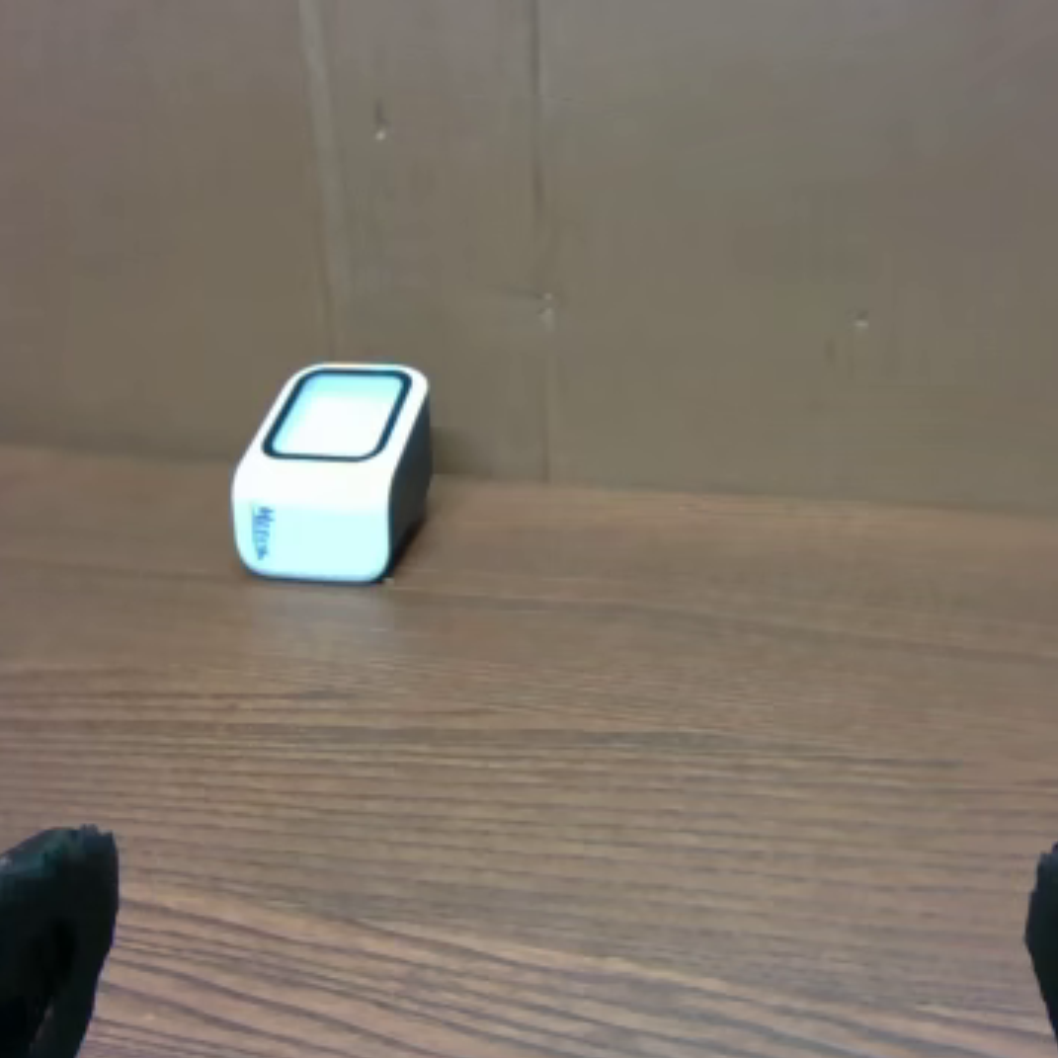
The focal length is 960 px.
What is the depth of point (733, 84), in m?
0.53
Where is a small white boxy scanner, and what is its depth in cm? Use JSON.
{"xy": [336, 463], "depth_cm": 52.0}
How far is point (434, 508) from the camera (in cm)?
61.8
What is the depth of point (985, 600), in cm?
49.8
